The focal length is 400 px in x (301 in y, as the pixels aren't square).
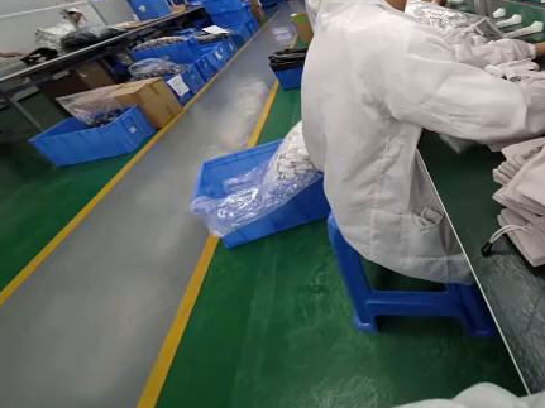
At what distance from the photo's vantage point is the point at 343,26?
536 millimetres

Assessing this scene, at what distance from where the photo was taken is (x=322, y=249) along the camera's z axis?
1.64m

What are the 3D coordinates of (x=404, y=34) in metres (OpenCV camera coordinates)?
(0.165, -0.292, 0.462)

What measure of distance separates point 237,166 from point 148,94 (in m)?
1.97

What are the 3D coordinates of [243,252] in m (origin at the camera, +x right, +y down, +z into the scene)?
(-0.089, 0.227, 1.767)

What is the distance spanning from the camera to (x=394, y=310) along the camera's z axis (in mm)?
1165

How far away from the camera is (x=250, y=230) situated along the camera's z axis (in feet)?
5.78

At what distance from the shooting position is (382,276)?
138.0 cm

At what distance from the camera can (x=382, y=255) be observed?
2.951ft

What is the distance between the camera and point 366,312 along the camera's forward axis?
1197mm

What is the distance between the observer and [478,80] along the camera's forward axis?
491mm

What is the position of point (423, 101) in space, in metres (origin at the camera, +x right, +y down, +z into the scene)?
(0.208, -0.183, 0.524)

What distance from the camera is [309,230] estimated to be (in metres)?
1.74
